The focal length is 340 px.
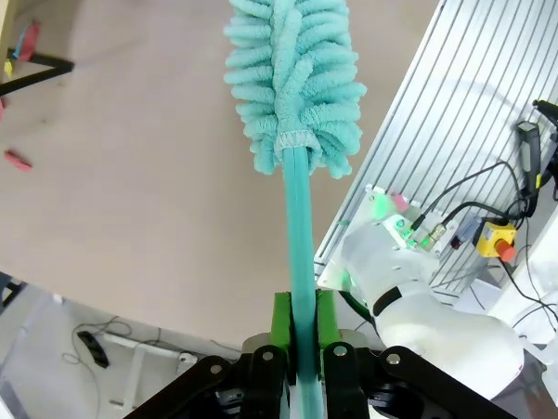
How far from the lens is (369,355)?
0.101 meters

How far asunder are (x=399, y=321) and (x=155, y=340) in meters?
1.760

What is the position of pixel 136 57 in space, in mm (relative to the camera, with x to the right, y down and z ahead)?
(-167, -179, 346)

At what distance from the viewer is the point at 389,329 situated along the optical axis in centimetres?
46.4

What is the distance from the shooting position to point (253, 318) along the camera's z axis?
0.562 metres

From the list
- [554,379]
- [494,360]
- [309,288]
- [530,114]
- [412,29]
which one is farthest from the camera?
[554,379]

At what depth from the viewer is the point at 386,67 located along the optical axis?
375 millimetres

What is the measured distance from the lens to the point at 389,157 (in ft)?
1.921

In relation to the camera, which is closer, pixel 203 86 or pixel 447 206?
pixel 203 86

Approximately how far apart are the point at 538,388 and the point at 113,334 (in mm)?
3162

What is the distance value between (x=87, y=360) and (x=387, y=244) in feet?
7.493

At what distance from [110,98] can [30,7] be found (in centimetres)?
18.2

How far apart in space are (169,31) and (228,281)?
36.6 cm

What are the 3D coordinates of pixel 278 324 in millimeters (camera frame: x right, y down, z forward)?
(0, 43, 122)

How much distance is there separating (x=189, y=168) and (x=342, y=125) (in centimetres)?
32.1

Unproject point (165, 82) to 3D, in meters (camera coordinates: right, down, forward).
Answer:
(-0.134, -0.150, 0.365)

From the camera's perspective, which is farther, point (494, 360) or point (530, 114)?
point (530, 114)

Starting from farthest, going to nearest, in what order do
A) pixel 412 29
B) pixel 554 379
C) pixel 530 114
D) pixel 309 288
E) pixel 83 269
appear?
pixel 554 379, pixel 530 114, pixel 83 269, pixel 412 29, pixel 309 288

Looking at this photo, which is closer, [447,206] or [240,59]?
[240,59]

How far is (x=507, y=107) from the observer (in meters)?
0.546

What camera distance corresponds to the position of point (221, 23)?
33.8cm

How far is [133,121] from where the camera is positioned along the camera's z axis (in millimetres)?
384

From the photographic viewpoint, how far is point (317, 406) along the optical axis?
0.122m
